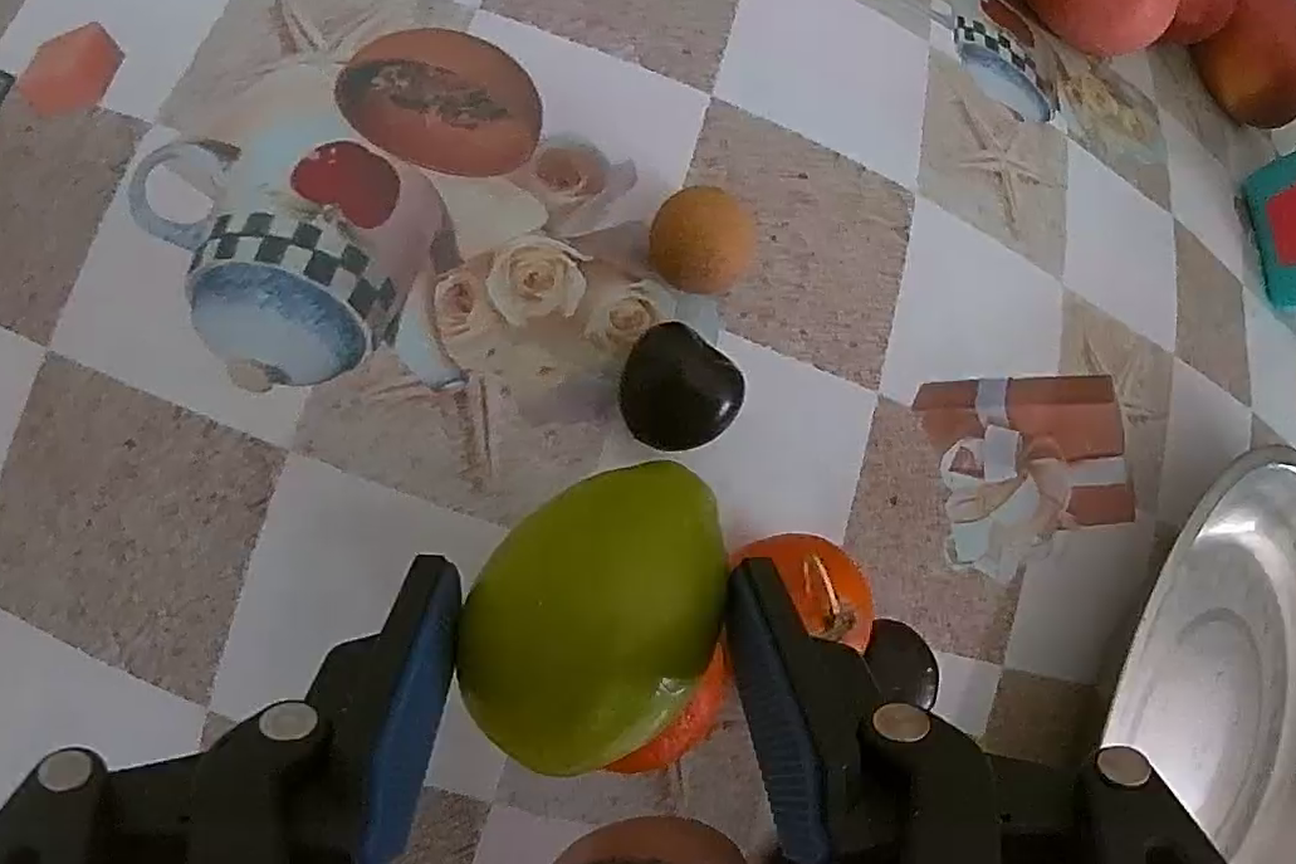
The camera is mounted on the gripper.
> With equal real widths, which would appear narrower in the image: the small brown fruit located at column 700, row 238 or the green mango located at column 591, row 613?
(A) the green mango
(B) the small brown fruit
(B) the small brown fruit
> Scanning upward from the bottom edge of the image, which of the dark plum located at column 681, row 386 or the green mango located at column 591, row 613 do you hit first?
(A) the dark plum
(B) the green mango
(B) the green mango
> If a sensor reports each object's distance from the lens in meters, which reading would be higher, the green mango located at column 591, row 613 or the dark plum located at column 681, row 386?
(A) the dark plum
(B) the green mango
(A) the dark plum
